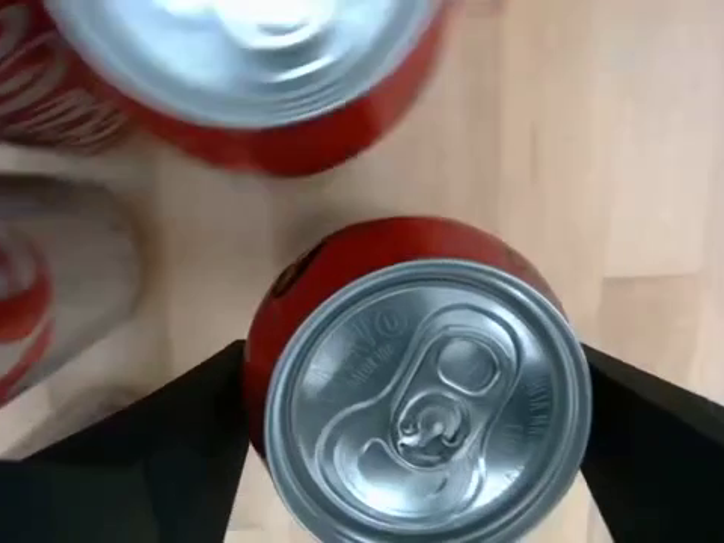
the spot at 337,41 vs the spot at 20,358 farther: The spot at 20,358.
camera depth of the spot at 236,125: 7.2cm.
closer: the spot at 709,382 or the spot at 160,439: The spot at 160,439.
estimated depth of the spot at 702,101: 20.2cm.
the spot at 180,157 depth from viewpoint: 18.2cm.
